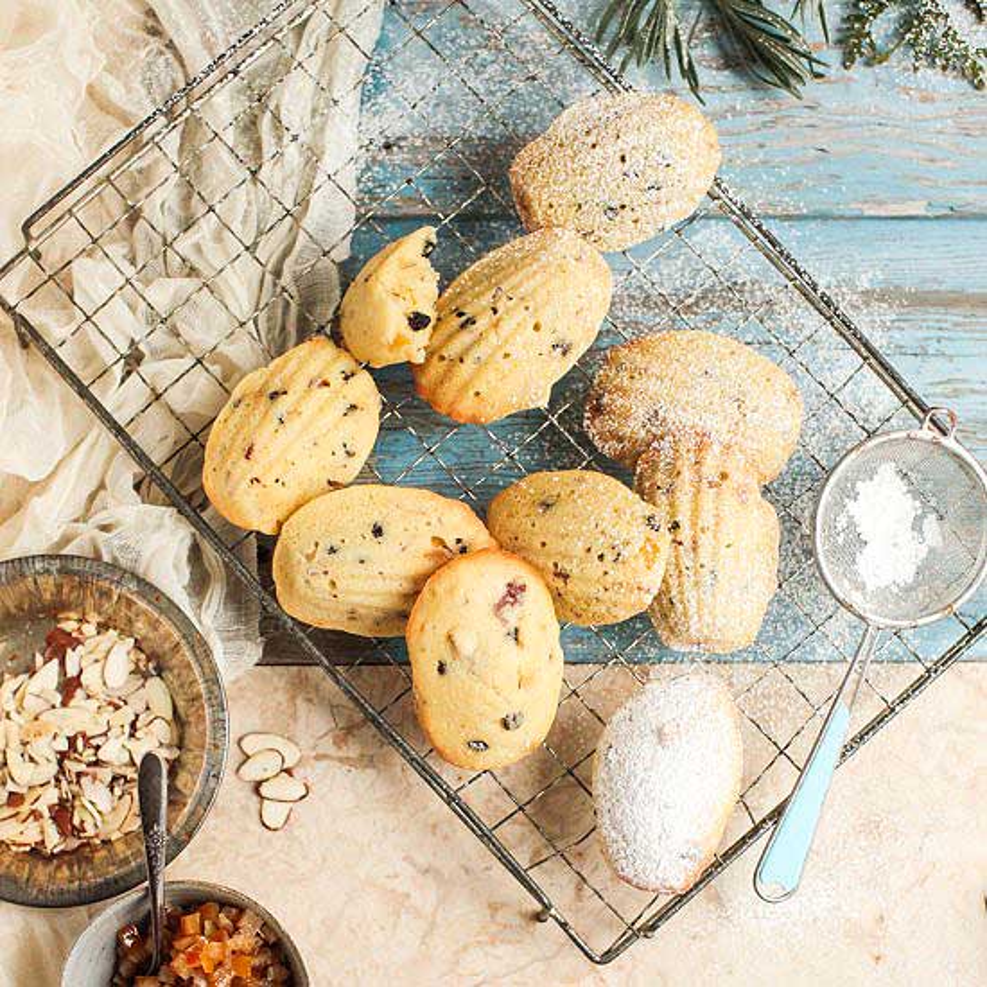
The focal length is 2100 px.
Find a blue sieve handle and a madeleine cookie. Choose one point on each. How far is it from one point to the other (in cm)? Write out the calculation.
Blue sieve handle: at (812, 792), depth ≈ 72.7 cm
Madeleine cookie: at (485, 659), depth ≈ 69.4 cm
Difference in the image plane ≈ 12.3 cm
Depth difference = 72.7 − 69.4 = 3.3 cm
Distance = √(difference in the image plane² + depth difference²) = √(12.3² + 3.3²) = 12.7 cm
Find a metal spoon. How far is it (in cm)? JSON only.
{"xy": [155, 844], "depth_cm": 71.6}
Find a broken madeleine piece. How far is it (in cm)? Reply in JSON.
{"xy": [392, 304], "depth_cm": 70.1}
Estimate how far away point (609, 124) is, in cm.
73.0
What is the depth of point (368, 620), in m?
0.720
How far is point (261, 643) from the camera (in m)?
0.773
